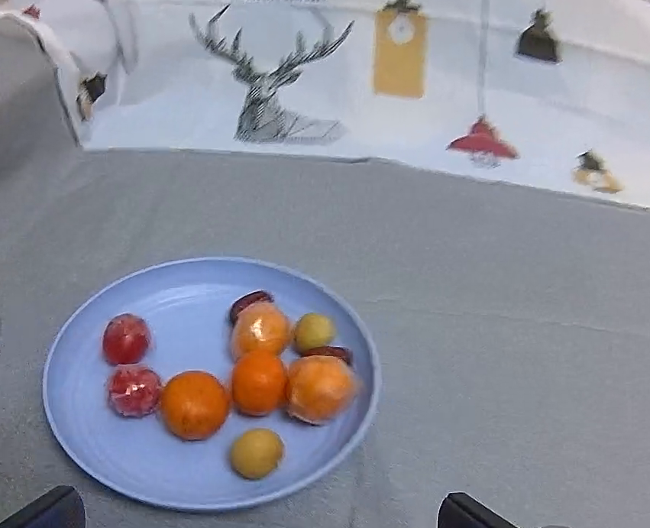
Input: depth check: pixel (459,112) beyond pixel (101,174)?
(a) Yes
(b) No
Output: a
Input: Along the viewing direction, how far away is pixel (386,438)?
(a) 69.7 centimeters
(b) 151.4 centimeters
(c) 32.0 centimeters
(d) 14.7 centimeters
Output: c
Input: Pixel (613,53): more than 36 centimeters from the lens or not?
(a) Yes
(b) No
Output: a
Input: Okay, pixel (192,218) versus pixel (492,504): which one's closer to the camera?
(a) pixel (192,218)
(b) pixel (492,504)
Output: b
Input: Find the distance between pixel (492,504) and pixel (459,112).
(a) 47.6 centimeters
(b) 146.9 centimeters
(c) 258.2 centimeters
(d) 83.6 centimeters
Output: a
